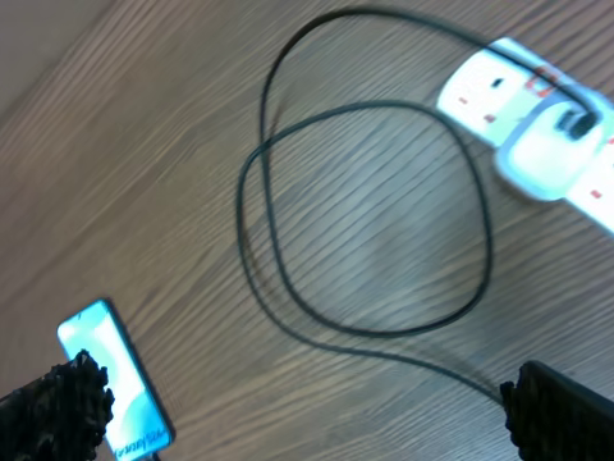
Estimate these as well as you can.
Q: For alignment with the phone @ (94, 332), is a rightward move of the end effector required?
A: no
Q: how far till the fingertips are even with the phone @ (94, 332)
[cm]
A: 25.8
